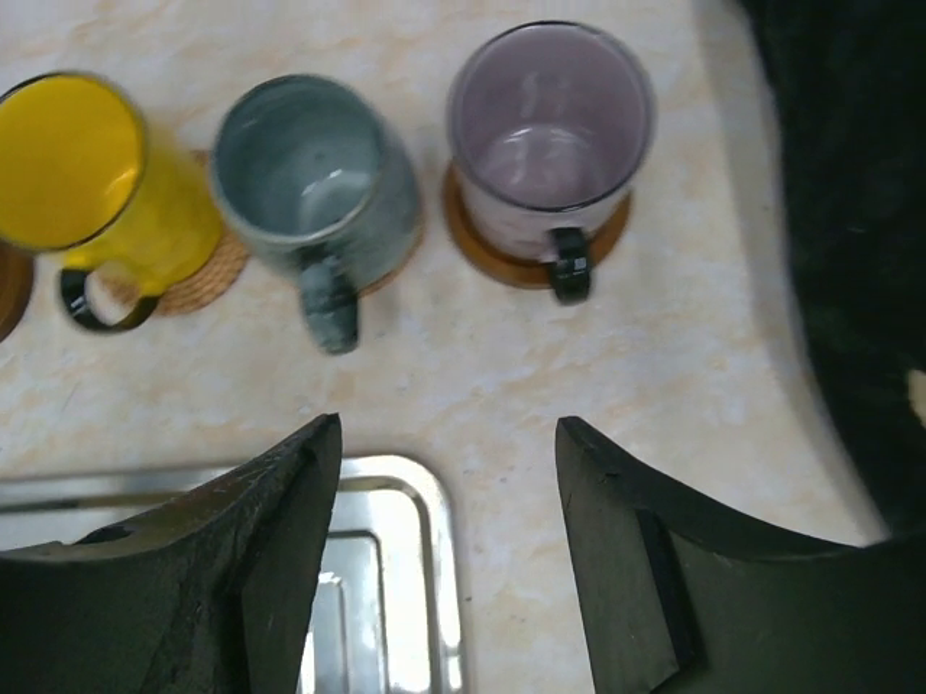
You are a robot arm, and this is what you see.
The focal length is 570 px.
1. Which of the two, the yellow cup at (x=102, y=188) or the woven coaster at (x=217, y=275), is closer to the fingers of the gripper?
woven coaster
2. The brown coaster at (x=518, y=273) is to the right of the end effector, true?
yes
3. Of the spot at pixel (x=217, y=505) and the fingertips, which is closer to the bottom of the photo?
the spot at pixel (x=217, y=505)
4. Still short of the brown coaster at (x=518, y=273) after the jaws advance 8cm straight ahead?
yes
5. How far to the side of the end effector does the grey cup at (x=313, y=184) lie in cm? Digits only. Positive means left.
+8.2
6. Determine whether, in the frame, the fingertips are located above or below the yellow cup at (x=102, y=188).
below
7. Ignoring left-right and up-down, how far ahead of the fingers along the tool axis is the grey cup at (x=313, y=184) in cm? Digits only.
20.4
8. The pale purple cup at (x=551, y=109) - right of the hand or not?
yes
